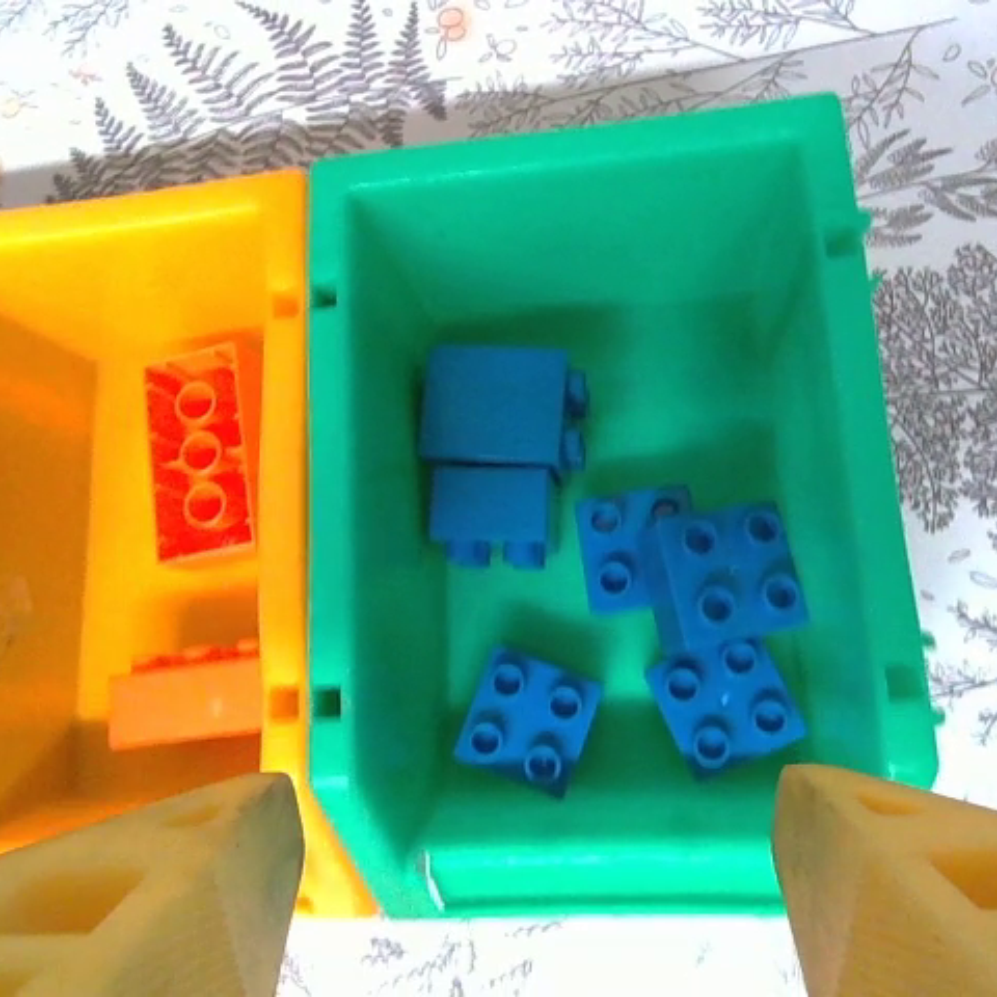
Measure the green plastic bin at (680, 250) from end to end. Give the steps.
Physical size ≈ 18.0 cm
Opposite edges: (544, 133), (643, 910)
Size in the image = √((643 - 544)² + (910 - 133)²) = 783 px
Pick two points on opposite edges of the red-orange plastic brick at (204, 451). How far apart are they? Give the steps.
Physical size ≈ 6.1 cm
Opposite edges: (196, 352), (212, 550)
Size in the image = √((212 - 196)² + (550 - 352)²) = 199 px
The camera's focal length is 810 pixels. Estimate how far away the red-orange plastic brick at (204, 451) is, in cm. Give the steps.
Distance from the camera = focal length × physical size / size in the image = 810 × 6.1 / 199 = 24.8 cm
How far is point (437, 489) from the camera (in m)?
0.215
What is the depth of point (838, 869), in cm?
7.7
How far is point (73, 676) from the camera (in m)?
0.253
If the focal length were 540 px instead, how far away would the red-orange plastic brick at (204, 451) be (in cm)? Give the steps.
Distance from the camera = focal length × physical size / size in the image = 540 × 6.1 / 199 = 16.6 cm
